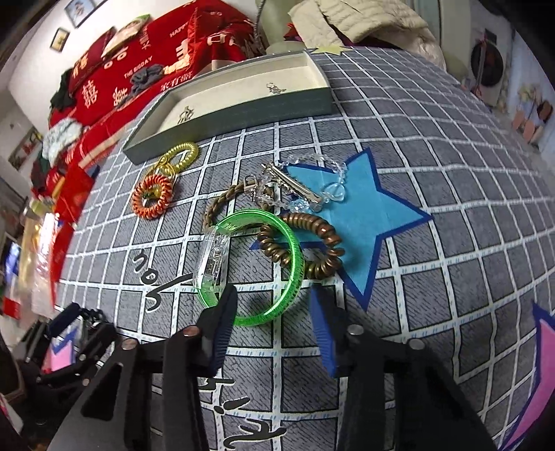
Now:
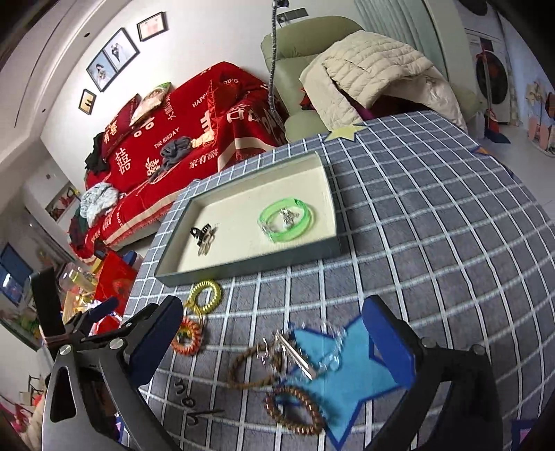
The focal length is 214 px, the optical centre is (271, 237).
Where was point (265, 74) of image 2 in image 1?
[252, 9]
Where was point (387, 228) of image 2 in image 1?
[375, 102]
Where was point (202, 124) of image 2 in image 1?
[177, 52]
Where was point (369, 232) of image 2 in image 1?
[357, 103]
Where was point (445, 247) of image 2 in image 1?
[432, 125]
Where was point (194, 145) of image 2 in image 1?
[166, 72]
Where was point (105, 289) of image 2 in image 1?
[66, 201]
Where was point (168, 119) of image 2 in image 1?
[142, 49]
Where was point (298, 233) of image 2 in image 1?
hidden
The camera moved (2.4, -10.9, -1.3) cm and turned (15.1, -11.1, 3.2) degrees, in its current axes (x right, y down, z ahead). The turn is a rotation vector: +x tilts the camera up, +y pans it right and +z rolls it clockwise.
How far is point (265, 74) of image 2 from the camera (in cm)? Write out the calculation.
In image 1: (252, 9)
Lens distortion: too large to triangulate
Depth by eye ≈ 133.1 cm
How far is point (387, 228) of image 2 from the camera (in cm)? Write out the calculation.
In image 1: (375, 102)
Lens distortion: too large to triangulate
Depth by eye ≈ 22.7 cm
